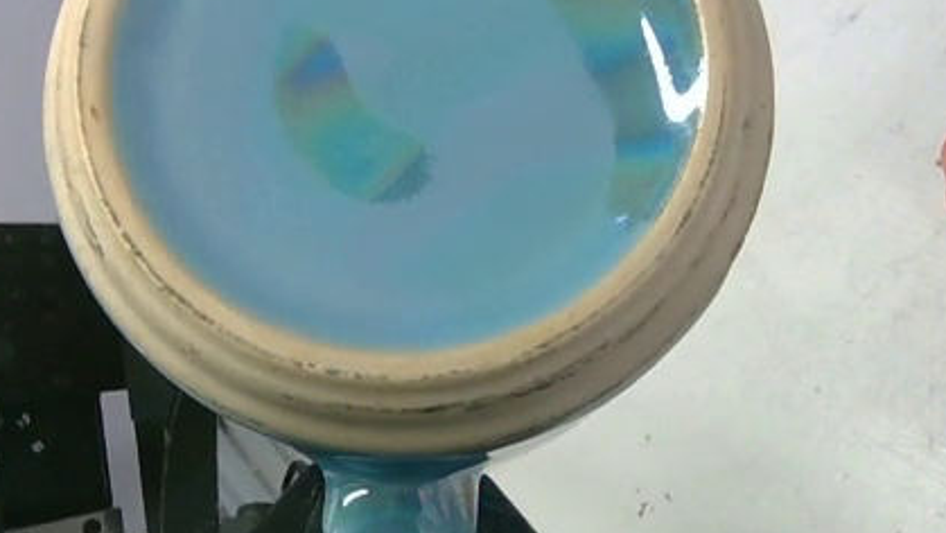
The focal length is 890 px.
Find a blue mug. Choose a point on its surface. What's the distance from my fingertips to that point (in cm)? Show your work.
Where the fingertips would meet: at (397, 488), depth ≈ 14.9 cm
Blue mug: at (407, 114), depth ≈ 10.4 cm
Forward = object depth - fingertip depth = 10.4 - 14.9 = -4.5 cm
Right of the fingertips ≈ 0.2 cm
Down from the fingertips ≈ -4.9 cm
Distance = √(forward² + right² + down²) = √((-4.5)² + 0.2² + (-4.9)²) = 6.7 cm
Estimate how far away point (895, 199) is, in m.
0.462
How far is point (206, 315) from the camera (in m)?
0.097
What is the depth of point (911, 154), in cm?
46.6
